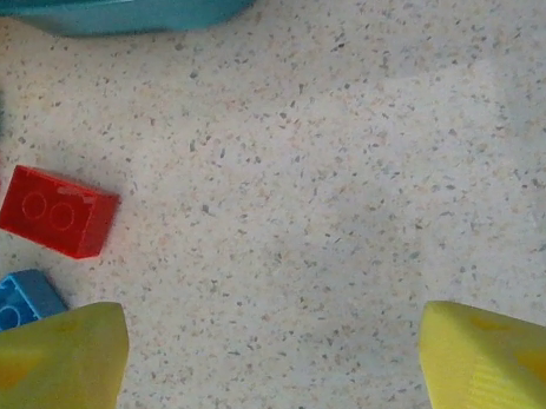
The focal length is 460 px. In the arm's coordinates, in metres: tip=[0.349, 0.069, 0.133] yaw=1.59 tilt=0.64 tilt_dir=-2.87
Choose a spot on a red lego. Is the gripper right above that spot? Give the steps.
Red lego: at (65, 216)
Going straight down, the gripper lands at: (320, 270)
Offset right in the image: about -0.116 m
Offset up in the image: about 0.025 m
Image right, in the arm's axes = (cos(yaw), sin(yaw)) = (cos(1.59), sin(1.59)) = (-0.019, 1.000)
Image up, in the arm's axes = (-sin(yaw), cos(yaw)) = (-1.000, -0.019)
Move = offset right * image right + offset up * image up = -0.116 * (-0.019, 1.000) + 0.025 * (-1.000, -0.019) = (-0.023, -0.116) m
New position = tip + move = (0.349, 0.069) + (-0.023, -0.116) = (0.326, -0.047) m
Length of the move = sqrt((-0.023)^2 + (-0.116)^2) = 0.118 m
Lined up (within 0.02 m)? 0.118 >= 0.02, so no
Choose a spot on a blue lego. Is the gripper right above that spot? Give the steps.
Blue lego: at (22, 298)
Going straight down, the gripper lands at: (320, 270)
Offset right in the image: about -0.143 m
Offset up in the image: about -0.014 m
Image right, in the arm's axes = (cos(yaw), sin(yaw)) = (cos(1.59), sin(1.59)) = (-0.019, 1.000)
Image up, in the arm's axes = (-sin(yaw), cos(yaw)) = (-1.000, -0.019)
Move = offset right * image right + offset up * image up = -0.143 * (-0.019, 1.000) + (-0.014) * (-1.000, -0.019) = (0.017, -0.143) m
New position = tip + move = (0.349, 0.069) + (0.017, -0.143) = (0.366, -0.074) m
Length of the move = sqrt(0.017^2 + (-0.143)^2) = 0.144 m
Lined up (within 0.02 m)? 0.144 >= 0.02, so no
